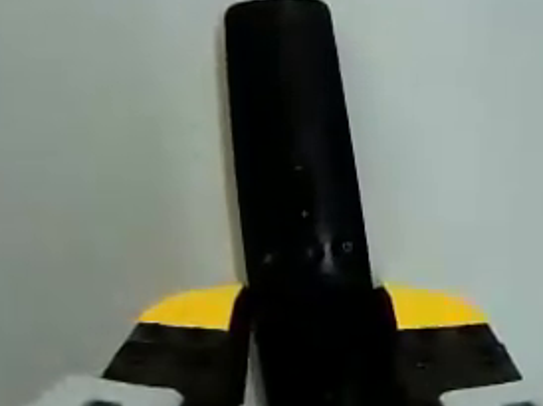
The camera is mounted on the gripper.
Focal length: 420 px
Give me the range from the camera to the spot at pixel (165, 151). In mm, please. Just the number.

144

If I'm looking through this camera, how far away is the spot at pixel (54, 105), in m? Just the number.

0.148

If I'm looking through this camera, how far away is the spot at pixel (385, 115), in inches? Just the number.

5.5

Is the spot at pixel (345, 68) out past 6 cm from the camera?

Yes

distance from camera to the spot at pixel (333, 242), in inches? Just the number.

4.8

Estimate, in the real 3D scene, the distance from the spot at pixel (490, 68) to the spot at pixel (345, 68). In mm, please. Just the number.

58

